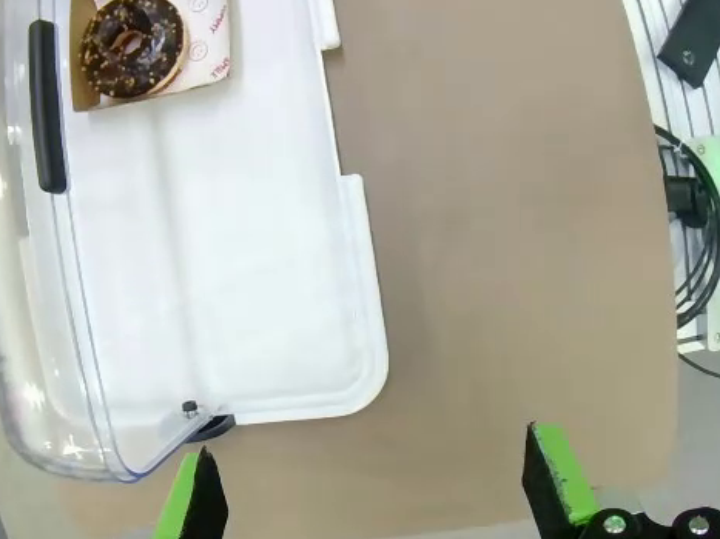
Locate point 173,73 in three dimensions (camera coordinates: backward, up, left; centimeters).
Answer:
(-41.1, 15.9, 14.7)

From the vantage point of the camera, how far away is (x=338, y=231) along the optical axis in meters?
0.427

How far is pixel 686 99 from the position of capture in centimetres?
53.5

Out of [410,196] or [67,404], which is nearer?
[67,404]

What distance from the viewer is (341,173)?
42.5 centimetres

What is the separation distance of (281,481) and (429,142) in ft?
1.013

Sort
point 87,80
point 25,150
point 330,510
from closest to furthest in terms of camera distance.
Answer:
point 25,150, point 87,80, point 330,510

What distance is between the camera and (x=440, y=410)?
0.443m

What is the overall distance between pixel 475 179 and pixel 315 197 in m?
0.125

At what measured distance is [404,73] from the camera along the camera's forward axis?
16.56 inches

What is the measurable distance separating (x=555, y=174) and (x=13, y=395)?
414mm

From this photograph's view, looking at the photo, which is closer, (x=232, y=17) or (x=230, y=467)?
(x=232, y=17)

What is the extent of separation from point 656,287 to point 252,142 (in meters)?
0.350

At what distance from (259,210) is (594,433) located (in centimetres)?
33.6

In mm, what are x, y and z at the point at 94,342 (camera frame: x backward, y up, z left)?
(-451, -64, 233)

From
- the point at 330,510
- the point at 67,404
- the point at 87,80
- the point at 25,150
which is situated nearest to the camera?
the point at 25,150

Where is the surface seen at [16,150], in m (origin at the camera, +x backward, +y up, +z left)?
(-0.250, 0.065, 0.179)

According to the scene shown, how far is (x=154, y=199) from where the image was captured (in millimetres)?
437

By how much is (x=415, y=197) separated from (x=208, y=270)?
17.4cm

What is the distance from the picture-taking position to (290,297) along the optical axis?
1.427ft

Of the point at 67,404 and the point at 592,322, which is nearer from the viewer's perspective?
the point at 67,404

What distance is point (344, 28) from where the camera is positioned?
1.379ft

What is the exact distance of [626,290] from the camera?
424 millimetres
